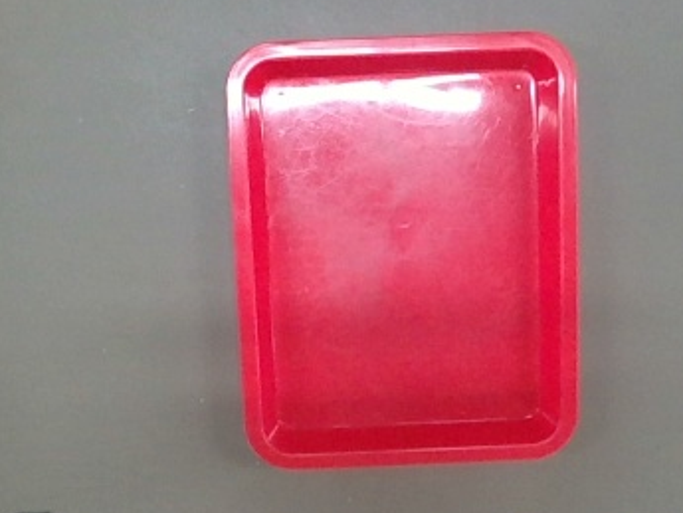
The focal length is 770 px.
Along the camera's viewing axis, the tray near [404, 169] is 61.2 cm out.
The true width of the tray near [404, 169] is 26.2 cm.
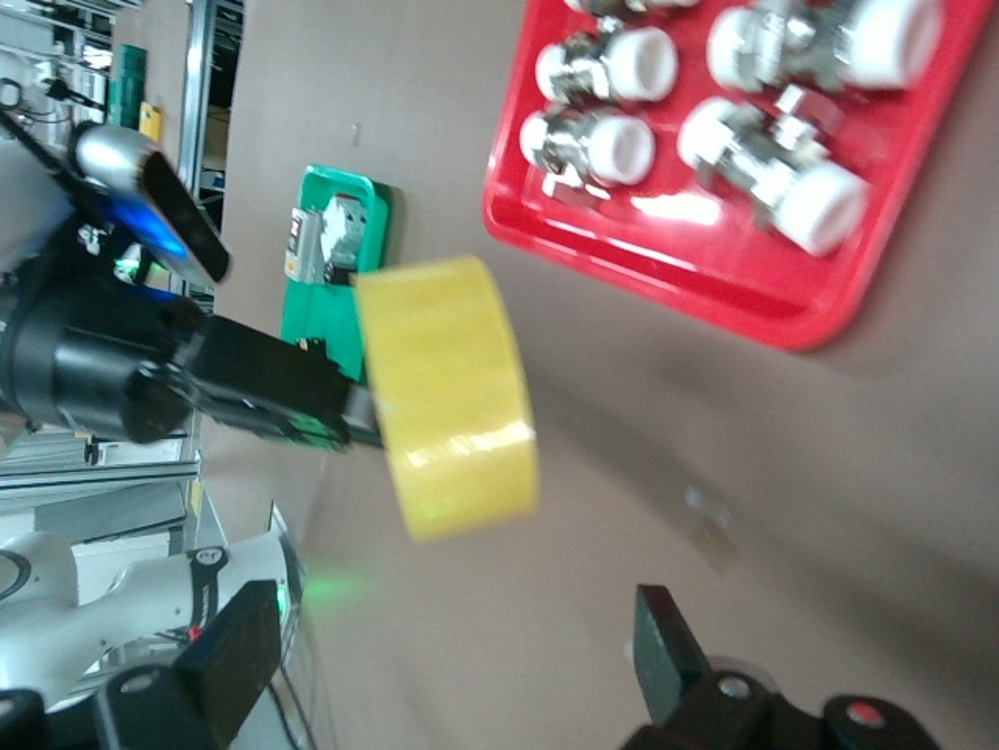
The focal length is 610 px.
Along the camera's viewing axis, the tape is 22.6 cm out.
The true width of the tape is 5.6 cm.
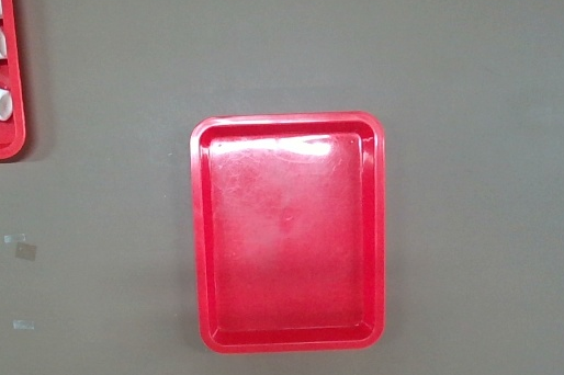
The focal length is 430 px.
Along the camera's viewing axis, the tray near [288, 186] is 61.0 cm out.
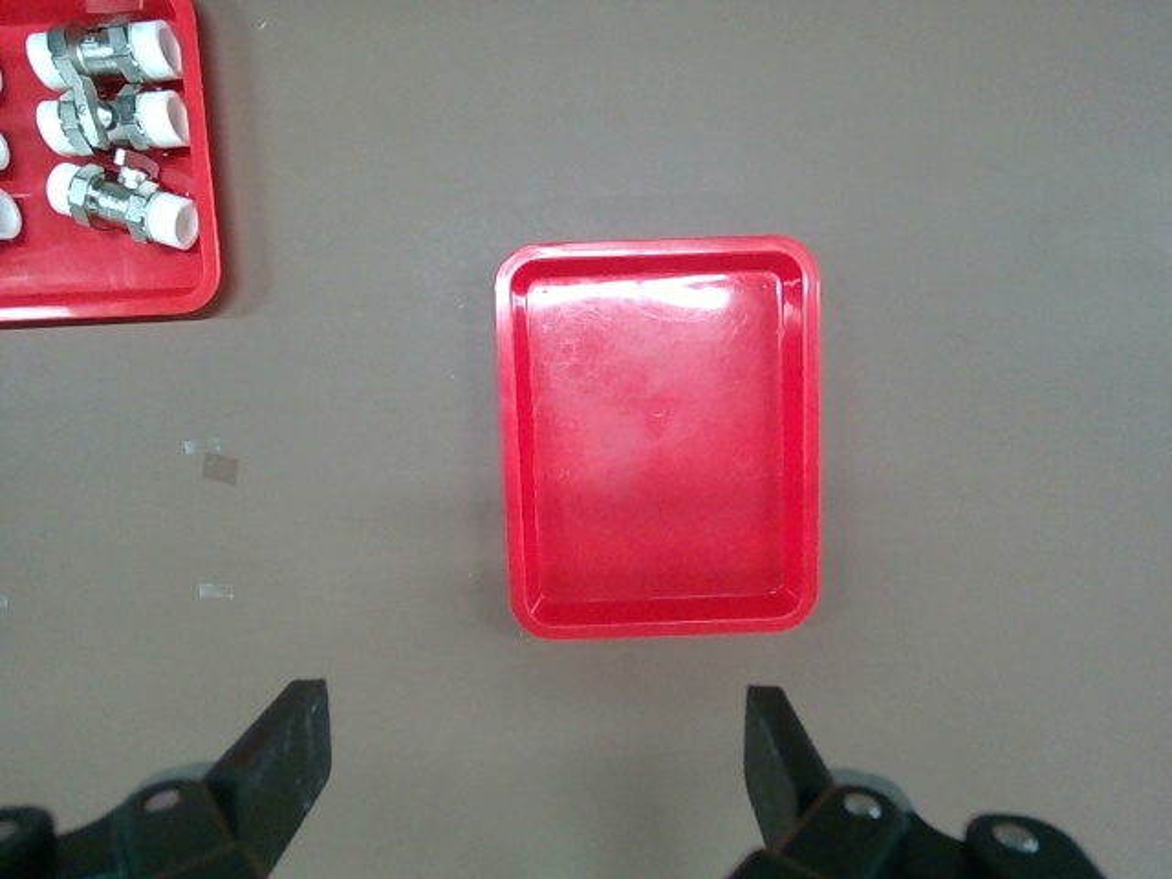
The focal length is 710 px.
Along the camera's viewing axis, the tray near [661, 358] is 60.9 cm out.
